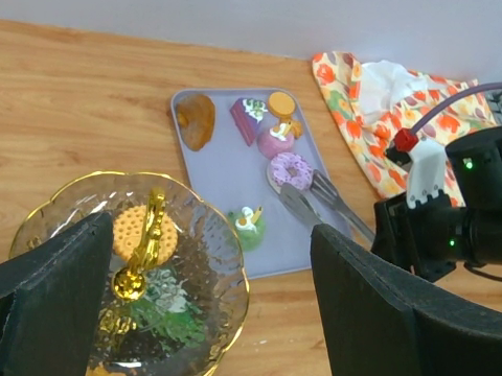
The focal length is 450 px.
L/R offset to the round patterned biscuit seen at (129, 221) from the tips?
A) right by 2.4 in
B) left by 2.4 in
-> B
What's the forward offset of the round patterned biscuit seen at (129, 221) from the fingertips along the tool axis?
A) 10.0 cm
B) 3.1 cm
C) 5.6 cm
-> A
